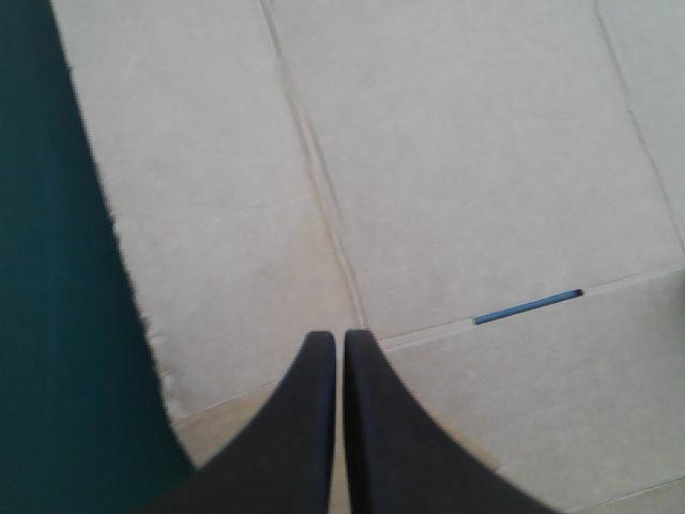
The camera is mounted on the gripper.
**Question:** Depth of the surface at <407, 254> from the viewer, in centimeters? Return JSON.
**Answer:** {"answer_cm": 27.8}

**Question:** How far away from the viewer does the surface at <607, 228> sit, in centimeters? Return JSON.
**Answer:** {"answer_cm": 28.6}

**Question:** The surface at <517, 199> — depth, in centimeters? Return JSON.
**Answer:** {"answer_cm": 28.4}

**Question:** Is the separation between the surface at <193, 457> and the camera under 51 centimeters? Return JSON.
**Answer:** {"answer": true}

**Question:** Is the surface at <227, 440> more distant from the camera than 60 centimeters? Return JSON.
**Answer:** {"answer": false}

